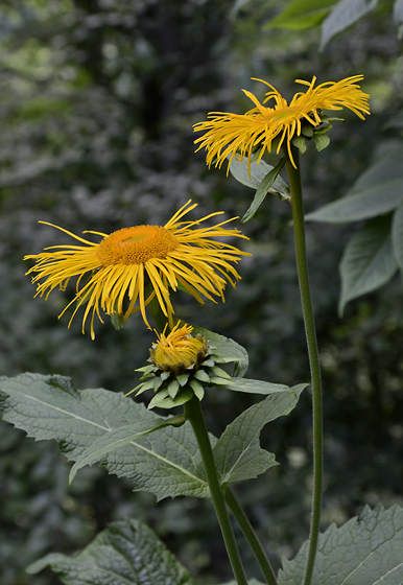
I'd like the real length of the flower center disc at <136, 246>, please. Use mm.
24 millimetres.
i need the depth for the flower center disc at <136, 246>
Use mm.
266 millimetres.
